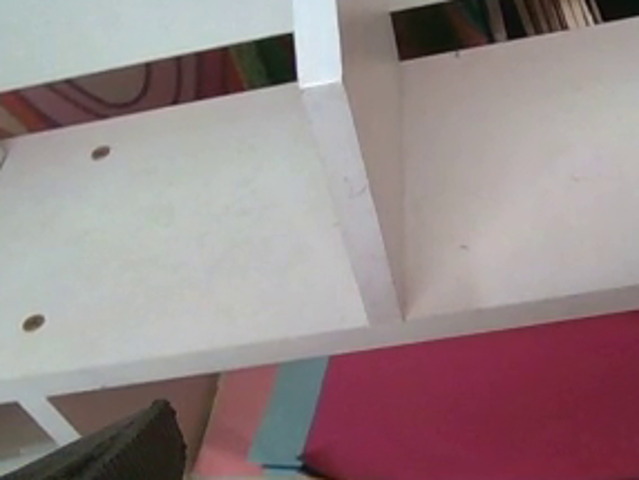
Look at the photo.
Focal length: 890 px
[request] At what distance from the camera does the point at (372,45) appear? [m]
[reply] Depth: 0.282 m.
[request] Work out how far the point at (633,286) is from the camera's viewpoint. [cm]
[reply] It's about 25.5 cm away.
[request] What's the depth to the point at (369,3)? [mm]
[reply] Its depth is about 288 mm.
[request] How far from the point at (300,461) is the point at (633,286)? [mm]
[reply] Estimated: 182 mm.
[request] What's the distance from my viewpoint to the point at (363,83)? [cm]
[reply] Somewhere near 25.0 cm.
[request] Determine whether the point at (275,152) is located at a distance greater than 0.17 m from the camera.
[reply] yes
